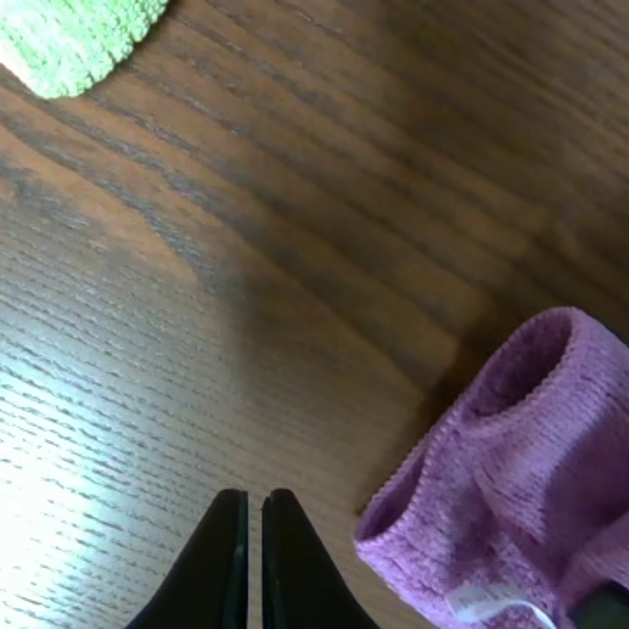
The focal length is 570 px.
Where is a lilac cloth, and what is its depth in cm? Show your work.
Pixel: (519, 498)
Edges: (578, 311), (580, 594)
Size in the image = sqrt((580 - 578)^2 + (594 - 311)^2) = 283 px
True size: about 7.1 cm
Depth = focal length * true size / size in the image = 570 * 7.1 / 283 = 14.3 cm
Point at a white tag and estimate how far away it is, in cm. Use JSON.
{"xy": [477, 601], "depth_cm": 16.6}
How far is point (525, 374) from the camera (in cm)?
17.1
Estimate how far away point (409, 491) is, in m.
0.17
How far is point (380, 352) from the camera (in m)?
0.18
